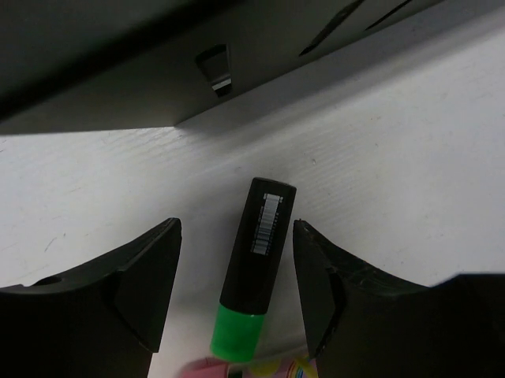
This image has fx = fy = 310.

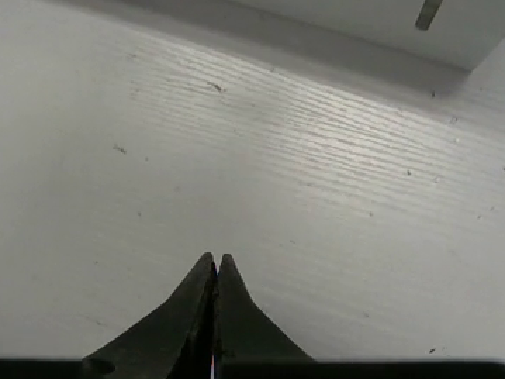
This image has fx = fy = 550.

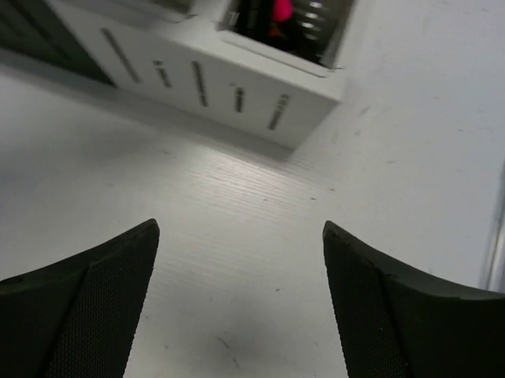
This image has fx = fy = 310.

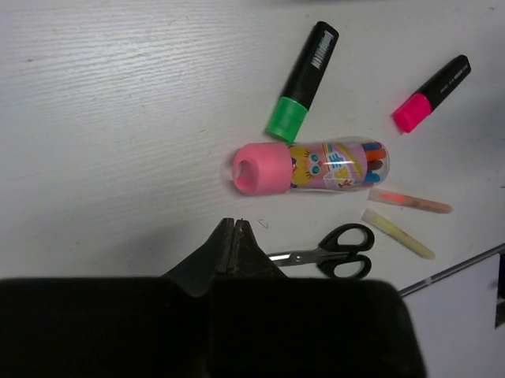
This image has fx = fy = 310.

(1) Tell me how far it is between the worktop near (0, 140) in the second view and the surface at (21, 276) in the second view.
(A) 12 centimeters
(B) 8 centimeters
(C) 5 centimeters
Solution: (B) 8 centimeters
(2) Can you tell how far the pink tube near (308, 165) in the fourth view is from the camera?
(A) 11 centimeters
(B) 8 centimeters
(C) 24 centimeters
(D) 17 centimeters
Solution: (C) 24 centimeters
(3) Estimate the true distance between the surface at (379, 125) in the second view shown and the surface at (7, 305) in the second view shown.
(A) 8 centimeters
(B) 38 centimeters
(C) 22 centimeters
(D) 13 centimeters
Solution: (C) 22 centimeters
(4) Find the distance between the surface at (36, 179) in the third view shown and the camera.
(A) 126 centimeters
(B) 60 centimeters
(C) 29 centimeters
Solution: (C) 29 centimeters
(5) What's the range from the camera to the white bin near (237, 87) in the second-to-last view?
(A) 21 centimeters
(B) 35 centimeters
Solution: (A) 21 centimeters
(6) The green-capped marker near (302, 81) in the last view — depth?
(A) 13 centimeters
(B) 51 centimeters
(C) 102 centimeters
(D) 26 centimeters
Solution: (D) 26 centimeters
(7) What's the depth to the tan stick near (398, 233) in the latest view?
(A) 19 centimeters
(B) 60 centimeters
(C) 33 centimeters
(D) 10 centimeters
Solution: (C) 33 centimeters
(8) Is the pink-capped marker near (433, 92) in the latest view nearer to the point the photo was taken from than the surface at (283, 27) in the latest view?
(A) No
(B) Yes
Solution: (A) No
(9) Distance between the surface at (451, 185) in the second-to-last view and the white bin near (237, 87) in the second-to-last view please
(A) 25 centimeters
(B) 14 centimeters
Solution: (A) 25 centimeters
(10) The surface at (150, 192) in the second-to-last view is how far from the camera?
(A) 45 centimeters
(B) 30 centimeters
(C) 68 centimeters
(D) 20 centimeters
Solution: (B) 30 centimeters
